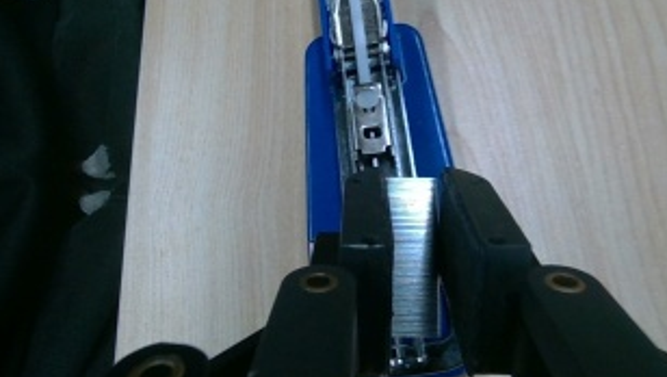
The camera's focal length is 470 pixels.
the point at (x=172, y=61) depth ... 0.21 meters
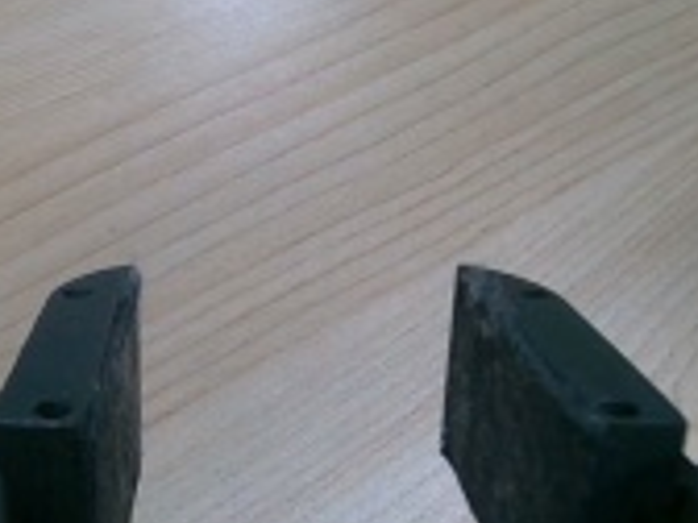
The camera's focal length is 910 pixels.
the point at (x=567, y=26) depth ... 0.26 meters
